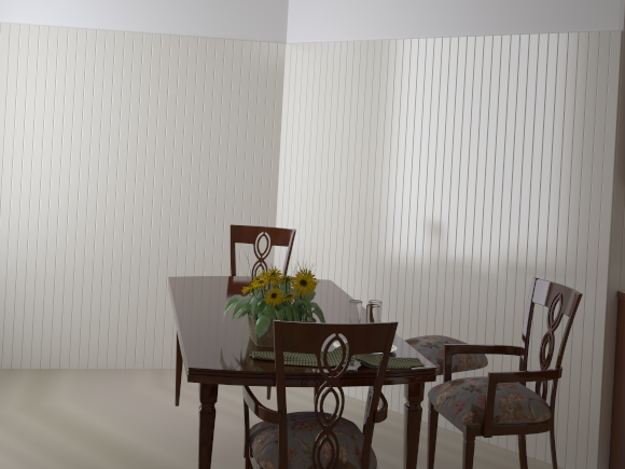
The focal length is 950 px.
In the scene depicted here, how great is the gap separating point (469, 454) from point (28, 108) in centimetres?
338

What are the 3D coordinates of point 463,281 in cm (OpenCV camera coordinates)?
(75, 23, 472)

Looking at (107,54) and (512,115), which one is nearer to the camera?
(512,115)

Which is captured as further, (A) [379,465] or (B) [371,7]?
(B) [371,7]

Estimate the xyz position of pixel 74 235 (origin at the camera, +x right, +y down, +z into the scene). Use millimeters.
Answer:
(-1359, 1, 5530)

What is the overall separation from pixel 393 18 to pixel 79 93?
73.0 inches

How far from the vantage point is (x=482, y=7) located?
457 centimetres

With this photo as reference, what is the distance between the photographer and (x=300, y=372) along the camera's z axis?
108 inches

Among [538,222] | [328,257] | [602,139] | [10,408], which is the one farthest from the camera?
[328,257]

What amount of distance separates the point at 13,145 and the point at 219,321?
257cm

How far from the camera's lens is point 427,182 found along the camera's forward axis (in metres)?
4.86

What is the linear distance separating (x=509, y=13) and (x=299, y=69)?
1491mm

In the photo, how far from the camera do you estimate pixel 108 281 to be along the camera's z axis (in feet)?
18.4

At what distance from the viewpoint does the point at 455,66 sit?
4688mm

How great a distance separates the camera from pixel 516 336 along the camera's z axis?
450cm

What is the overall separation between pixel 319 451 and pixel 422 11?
2.86m

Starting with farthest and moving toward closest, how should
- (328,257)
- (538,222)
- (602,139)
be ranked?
(328,257), (538,222), (602,139)

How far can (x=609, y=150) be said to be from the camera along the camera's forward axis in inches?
161

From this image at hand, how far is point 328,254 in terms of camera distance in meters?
5.42

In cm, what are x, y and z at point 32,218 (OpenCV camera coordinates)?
(-159, -10, 548)

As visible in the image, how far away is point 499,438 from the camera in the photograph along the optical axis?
4.61 metres

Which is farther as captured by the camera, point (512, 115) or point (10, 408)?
point (10, 408)

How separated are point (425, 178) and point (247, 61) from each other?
1411mm
